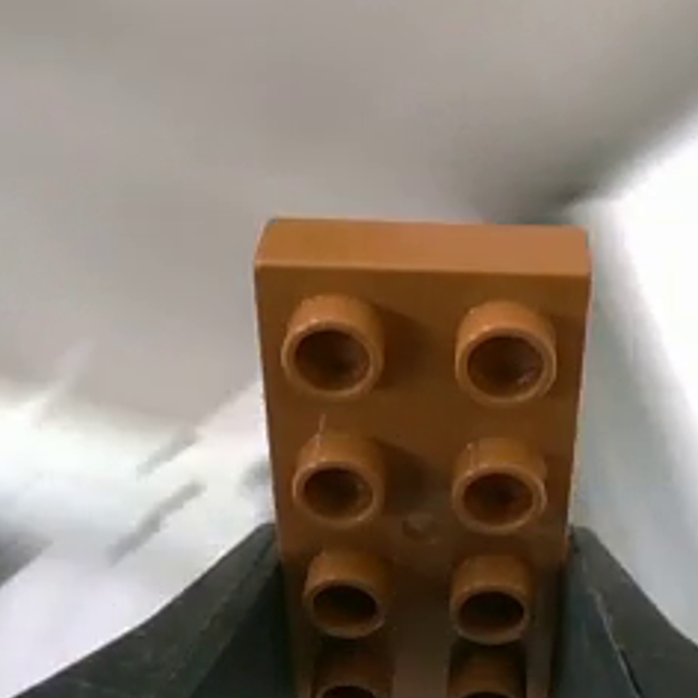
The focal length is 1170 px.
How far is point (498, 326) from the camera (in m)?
0.11
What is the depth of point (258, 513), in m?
0.44
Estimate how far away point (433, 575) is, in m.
0.13
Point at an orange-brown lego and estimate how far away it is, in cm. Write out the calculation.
Pixel: (421, 459)
Opposite edges: (273, 475), (571, 483)
Size in the image = √((571 - 273)² + (483 - 475)²) = 298 px
Actual size ≈ 3.1 cm
Depth = focal length · actual size / size in the image = 1170 · 3.1 / 298 = 12.2 cm
